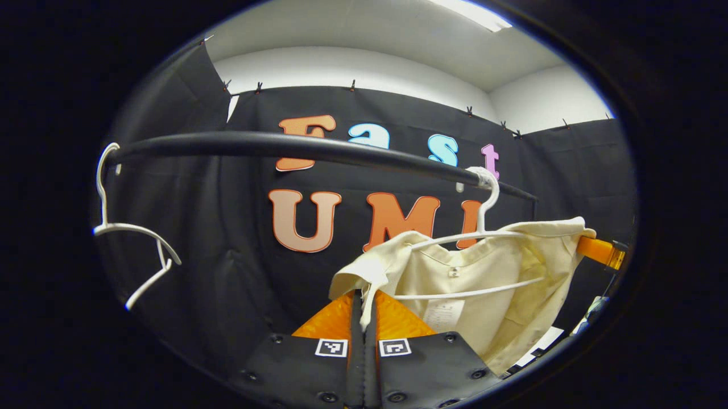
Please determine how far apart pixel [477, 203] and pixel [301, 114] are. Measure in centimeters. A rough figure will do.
103
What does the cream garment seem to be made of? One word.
Fabric
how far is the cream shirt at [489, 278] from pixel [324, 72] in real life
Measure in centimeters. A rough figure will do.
135
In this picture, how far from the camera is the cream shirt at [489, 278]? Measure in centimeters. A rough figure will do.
17
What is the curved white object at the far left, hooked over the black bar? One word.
Hanger
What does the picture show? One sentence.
A gripper holds a cream garment on a white hanger hung from a black rail, with colourful letters on a dark curtain behind.
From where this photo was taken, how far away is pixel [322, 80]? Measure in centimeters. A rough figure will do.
85
